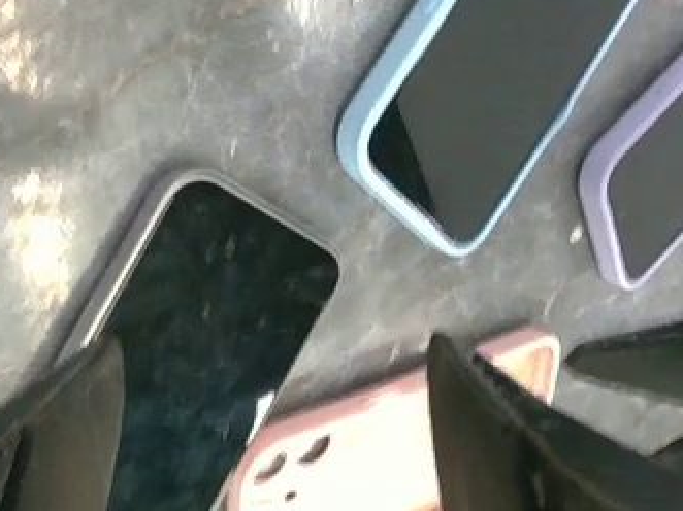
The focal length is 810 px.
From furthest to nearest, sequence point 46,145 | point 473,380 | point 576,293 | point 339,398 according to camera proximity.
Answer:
point 576,293, point 339,398, point 46,145, point 473,380

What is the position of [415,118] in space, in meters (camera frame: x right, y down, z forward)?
(0.021, -0.040, 0.237)

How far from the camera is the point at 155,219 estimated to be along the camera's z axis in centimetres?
20.0

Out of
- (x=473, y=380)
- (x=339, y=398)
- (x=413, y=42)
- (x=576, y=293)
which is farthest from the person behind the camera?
(x=576, y=293)

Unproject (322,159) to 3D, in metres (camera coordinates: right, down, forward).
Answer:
(-0.006, -0.028, 0.237)

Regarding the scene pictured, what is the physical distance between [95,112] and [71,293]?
1.83 inches

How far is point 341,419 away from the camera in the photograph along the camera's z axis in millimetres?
263

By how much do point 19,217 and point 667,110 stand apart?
0.807 feet

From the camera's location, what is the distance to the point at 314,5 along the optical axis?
216 millimetres

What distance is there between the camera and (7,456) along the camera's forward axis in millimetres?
89

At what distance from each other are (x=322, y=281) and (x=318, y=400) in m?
0.051

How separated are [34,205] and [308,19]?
0.087m

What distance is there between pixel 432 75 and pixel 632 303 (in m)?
0.198

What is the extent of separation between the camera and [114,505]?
21.9cm

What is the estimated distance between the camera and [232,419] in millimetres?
237

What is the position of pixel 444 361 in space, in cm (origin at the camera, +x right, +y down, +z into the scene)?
(1.7, 1.8, 13.7)

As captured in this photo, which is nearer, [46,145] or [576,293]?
[46,145]

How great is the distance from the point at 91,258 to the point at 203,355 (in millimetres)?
43

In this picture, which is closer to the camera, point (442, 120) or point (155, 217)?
point (155, 217)

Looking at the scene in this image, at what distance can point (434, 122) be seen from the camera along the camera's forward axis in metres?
0.242

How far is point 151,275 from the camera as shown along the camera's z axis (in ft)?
0.668

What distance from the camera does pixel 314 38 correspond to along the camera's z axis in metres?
0.220

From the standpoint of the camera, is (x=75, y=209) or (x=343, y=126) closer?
(x=75, y=209)
